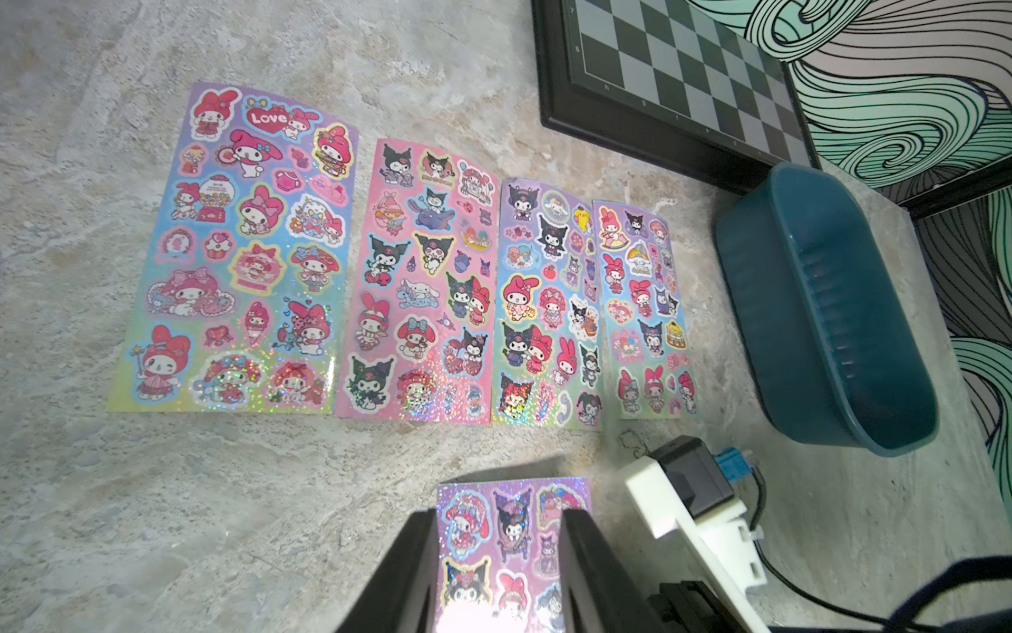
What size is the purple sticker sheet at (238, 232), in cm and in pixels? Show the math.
Physical span ≈ 17.3 cm
Endpoints: (219, 409), (254, 89)
Span in the image = sqrt((254 - 219)^2 + (409 - 89)^2) = 322 px
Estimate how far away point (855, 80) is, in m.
0.483
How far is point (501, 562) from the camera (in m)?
0.200
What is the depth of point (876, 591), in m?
0.324
